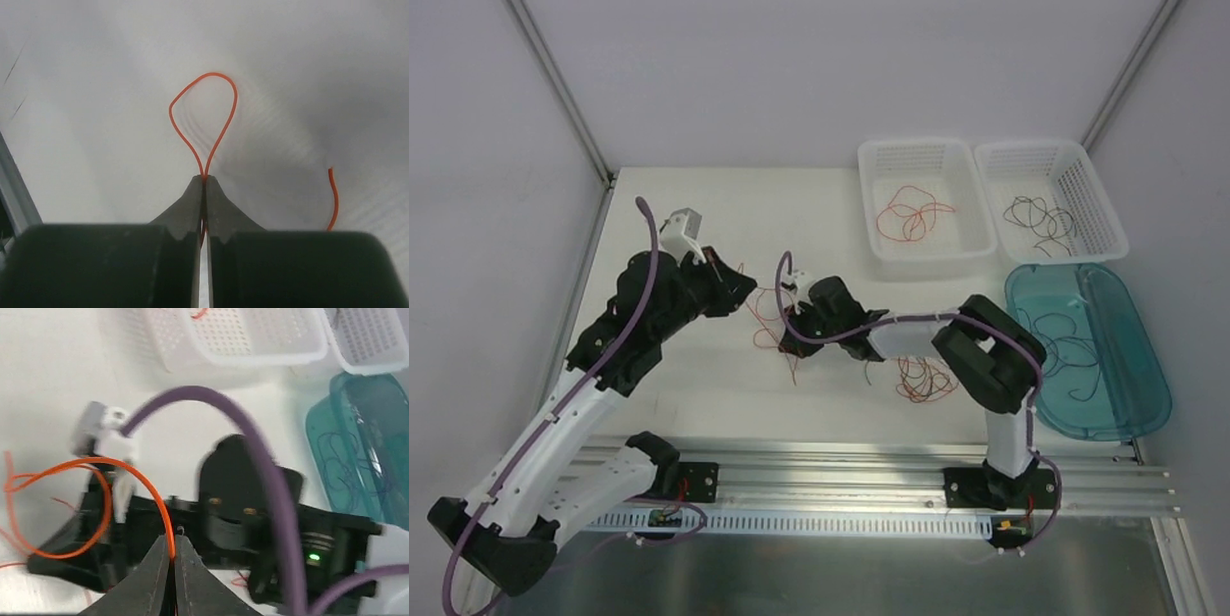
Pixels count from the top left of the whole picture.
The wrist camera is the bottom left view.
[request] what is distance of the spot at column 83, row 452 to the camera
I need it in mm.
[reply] 270 mm
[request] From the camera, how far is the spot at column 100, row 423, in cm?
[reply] 26.7 cm
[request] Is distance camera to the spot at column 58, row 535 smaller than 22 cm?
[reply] No
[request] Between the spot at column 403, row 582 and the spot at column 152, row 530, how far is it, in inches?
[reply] 7.1 in
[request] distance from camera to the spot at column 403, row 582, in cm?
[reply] 27.0 cm
